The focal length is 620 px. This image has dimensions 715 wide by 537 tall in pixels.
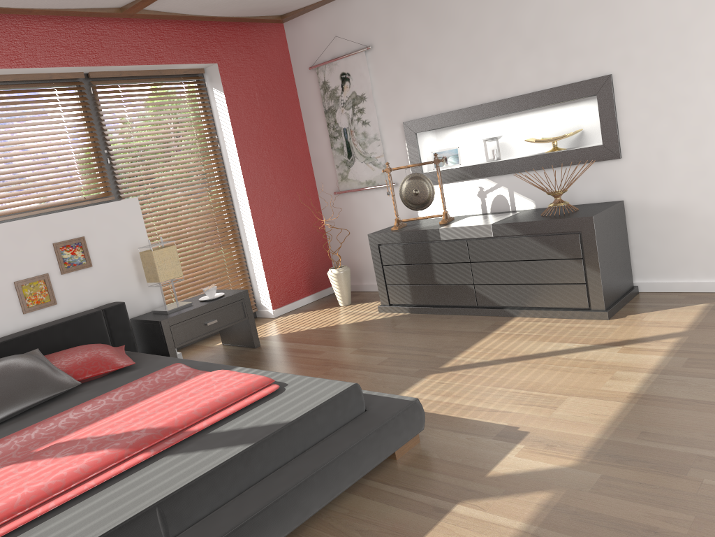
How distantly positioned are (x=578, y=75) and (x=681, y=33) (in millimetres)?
605

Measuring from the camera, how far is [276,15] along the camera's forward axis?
4.92 metres

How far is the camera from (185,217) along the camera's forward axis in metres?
4.84

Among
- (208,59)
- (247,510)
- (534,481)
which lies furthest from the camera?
(208,59)

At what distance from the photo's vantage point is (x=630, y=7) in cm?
359

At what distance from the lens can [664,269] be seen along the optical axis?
384 centimetres

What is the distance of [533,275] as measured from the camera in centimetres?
382

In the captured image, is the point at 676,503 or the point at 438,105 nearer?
the point at 676,503

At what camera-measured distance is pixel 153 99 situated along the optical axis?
4654 millimetres

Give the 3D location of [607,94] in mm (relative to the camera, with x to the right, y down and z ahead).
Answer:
(1528, -1059, 3779)

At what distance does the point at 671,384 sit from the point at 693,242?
142 centimetres

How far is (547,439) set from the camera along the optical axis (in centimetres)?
237

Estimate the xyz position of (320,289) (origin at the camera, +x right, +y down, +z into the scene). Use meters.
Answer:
(-0.33, 0.19, 5.65)

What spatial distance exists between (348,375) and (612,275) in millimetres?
1673

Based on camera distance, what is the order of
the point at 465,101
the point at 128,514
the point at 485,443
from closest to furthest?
the point at 128,514 < the point at 485,443 < the point at 465,101

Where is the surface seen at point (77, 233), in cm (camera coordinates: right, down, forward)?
(-179, -22, 394)

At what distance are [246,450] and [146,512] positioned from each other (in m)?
0.38

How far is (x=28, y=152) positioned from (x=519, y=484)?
11.8 ft

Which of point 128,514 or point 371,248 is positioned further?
point 371,248

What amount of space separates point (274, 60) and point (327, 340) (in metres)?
2.56

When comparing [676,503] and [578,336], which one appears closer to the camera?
[676,503]

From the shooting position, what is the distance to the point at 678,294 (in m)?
3.78

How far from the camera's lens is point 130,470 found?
208 cm
